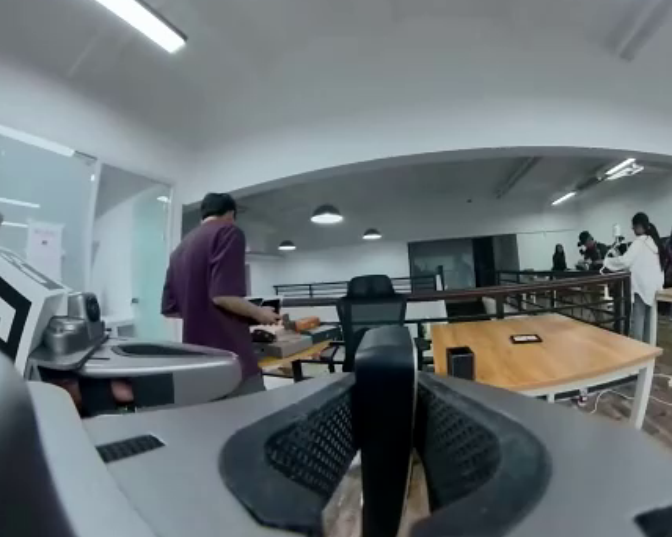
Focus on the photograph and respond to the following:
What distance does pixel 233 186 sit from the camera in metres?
2.504

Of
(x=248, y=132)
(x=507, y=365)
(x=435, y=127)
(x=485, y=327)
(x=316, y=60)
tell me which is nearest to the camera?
(x=507, y=365)

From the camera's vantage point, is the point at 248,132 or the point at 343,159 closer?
the point at 343,159

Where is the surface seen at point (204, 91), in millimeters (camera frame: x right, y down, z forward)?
(-1740, -2130, 2435)

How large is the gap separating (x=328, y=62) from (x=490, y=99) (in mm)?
1709

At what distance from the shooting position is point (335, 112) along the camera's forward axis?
6.792 feet

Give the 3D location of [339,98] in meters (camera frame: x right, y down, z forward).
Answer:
(-0.024, -1.686, 2.049)

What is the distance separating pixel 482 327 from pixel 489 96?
2.022 m

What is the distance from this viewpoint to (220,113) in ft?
8.489

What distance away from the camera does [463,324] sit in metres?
1.562

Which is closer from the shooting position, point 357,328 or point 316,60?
point 357,328

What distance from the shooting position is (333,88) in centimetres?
206.6

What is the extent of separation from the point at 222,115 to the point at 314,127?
1.404 m

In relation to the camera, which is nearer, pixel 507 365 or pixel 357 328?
pixel 507 365

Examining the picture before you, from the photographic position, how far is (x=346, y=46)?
1.937 metres

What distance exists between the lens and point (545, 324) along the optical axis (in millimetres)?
1182

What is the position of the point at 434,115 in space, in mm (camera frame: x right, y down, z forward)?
(820, -1363, 1725)

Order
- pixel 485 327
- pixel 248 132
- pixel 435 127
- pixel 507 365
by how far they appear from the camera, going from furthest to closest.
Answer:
pixel 248 132
pixel 435 127
pixel 485 327
pixel 507 365

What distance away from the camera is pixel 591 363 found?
1.922ft

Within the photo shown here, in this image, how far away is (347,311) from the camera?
5.823 feet

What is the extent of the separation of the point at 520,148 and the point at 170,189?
3.728 metres

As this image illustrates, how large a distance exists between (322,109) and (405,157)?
102.6 cm

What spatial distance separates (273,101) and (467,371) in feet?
9.771
